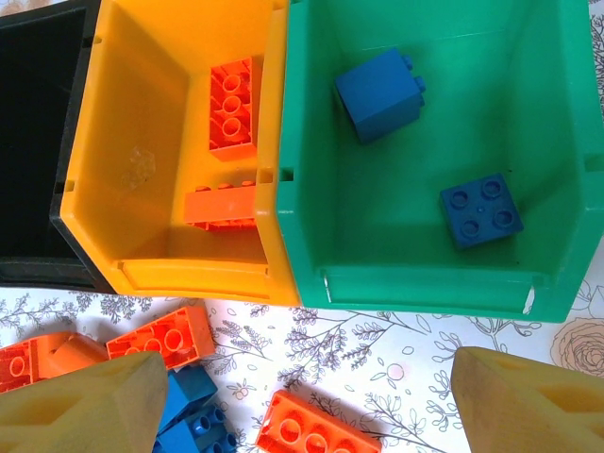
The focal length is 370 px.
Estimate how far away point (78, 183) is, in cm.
19.3
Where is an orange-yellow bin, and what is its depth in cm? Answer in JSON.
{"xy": [142, 155], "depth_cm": 23.4}
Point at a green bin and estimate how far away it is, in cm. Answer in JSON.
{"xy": [504, 65], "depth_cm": 21.3}
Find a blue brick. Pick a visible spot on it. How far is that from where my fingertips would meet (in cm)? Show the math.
Where the fingertips would meet: pixel (309, 366), depth ~ 9.3 cm
Blue brick: pixel (481, 209), depth ~ 18.5 cm
Forward = object depth - fingertip depth = 18.5 - 9.3 = 9.2 cm
Right of the fingertips ~ 8.8 cm
Down from the fingertips ~ -4.4 cm
Straight-line distance = sqrt(forward**2 + right**2 + down**2) = sqrt(9.2**2 + 8.8**2 + (-4.4)**2) = 13.5 cm
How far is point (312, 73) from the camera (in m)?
0.174
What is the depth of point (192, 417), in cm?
20.6
